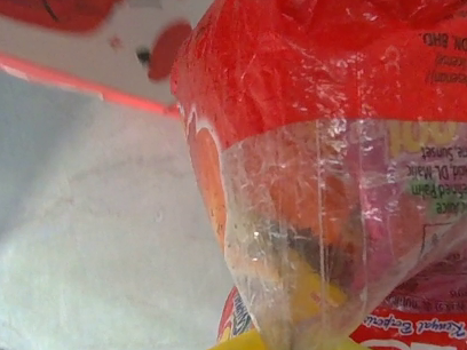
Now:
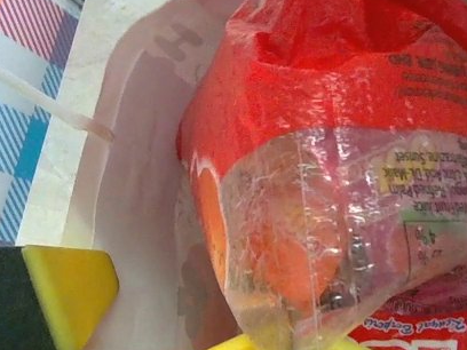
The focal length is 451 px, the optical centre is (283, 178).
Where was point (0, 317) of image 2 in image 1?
out of view
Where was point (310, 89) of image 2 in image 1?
moved
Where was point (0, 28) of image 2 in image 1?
out of view
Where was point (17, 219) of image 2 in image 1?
out of view
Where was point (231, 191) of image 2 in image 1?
moved
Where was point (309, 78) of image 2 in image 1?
moved
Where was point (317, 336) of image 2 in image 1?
moved
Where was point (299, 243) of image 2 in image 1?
moved
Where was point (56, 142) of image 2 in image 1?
out of view
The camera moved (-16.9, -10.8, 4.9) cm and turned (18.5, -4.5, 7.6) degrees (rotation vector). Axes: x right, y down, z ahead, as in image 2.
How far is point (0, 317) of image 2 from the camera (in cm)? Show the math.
Match in image 1: out of view, so can't triangulate
Depth ≈ 11.3 cm
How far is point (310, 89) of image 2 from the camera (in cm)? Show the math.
Match in image 1: it moved, so can't triangulate
Depth ≈ 8.6 cm
